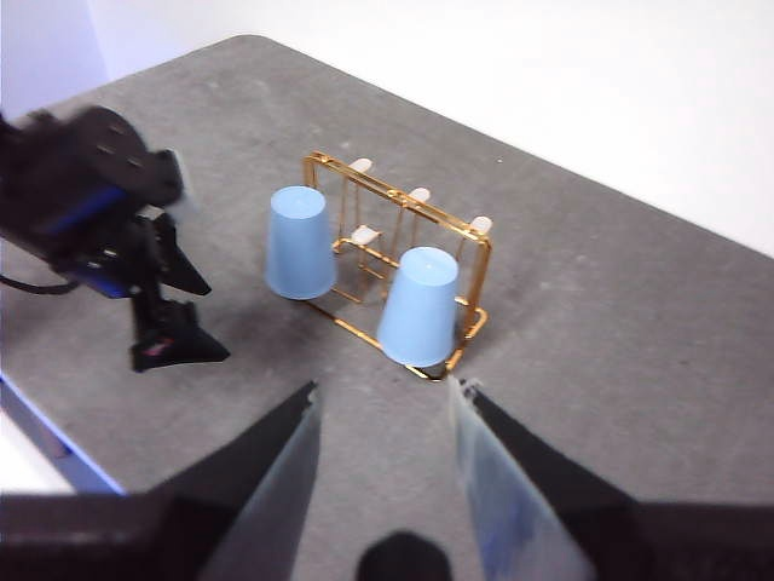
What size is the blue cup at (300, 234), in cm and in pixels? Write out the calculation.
True size ≈ 11.9 cm
Endpoints: (300, 187), (300, 299)
Size in the image = 299 - 187 = 112 px
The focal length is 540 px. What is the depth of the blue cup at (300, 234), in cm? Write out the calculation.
Distance from the camera = focal length * true size / size in the image = 540 * 11.9 / 112 = 57.4 cm
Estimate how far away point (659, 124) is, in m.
0.786
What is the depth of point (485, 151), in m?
0.915
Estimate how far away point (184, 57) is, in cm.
102.9
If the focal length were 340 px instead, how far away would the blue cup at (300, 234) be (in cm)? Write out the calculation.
Distance from the camera = focal length * true size / size in the image = 340 * 11.9 / 112 = 36.1 cm
